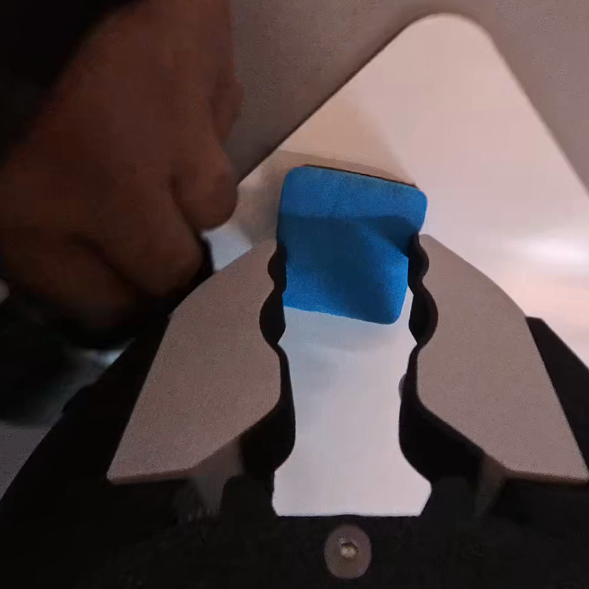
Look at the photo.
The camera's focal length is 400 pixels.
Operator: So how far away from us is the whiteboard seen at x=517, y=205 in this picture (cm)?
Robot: 14.3 cm.
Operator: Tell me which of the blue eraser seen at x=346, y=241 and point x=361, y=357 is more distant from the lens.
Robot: Point x=361, y=357.
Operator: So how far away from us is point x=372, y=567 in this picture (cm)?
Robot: 5.0 cm.
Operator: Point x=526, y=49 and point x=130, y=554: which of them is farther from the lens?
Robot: Point x=526, y=49.
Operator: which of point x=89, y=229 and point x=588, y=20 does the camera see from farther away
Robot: Point x=588, y=20.
